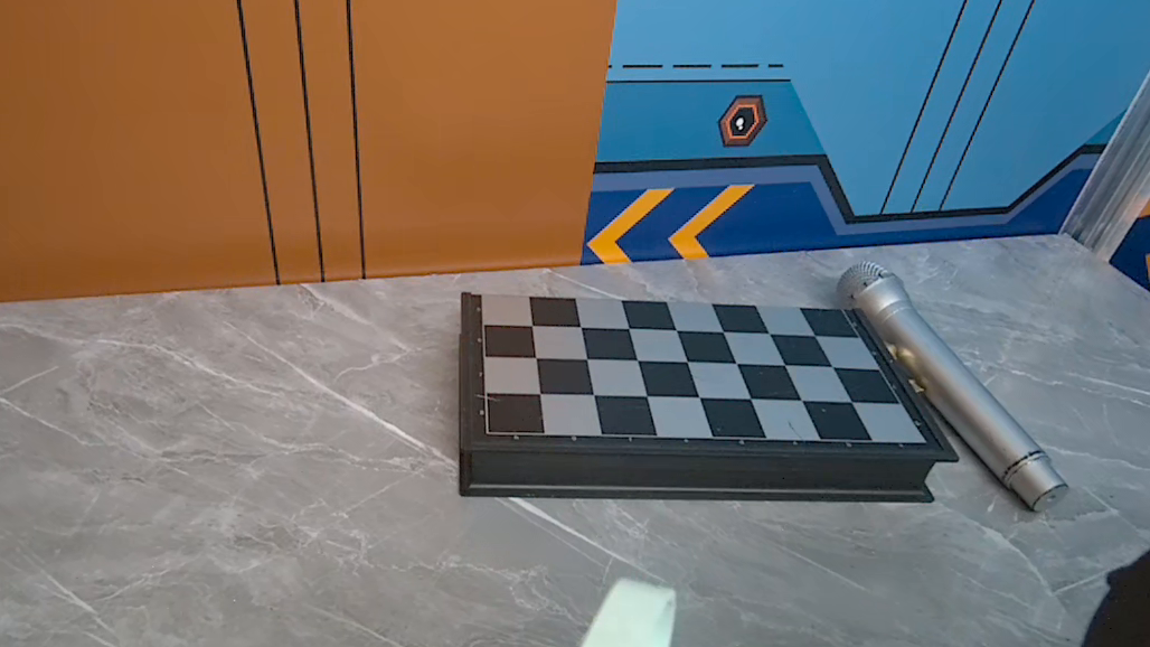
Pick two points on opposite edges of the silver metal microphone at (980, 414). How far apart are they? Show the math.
Physical size ≈ 22.7 cm
Opposite edges: (849, 269), (1055, 498)
Size in pixels = √((1055 - 849)² + (498 - 269)²) = 308 px
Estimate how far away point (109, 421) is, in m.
0.49
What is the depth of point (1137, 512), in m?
0.52
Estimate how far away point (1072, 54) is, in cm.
71.1
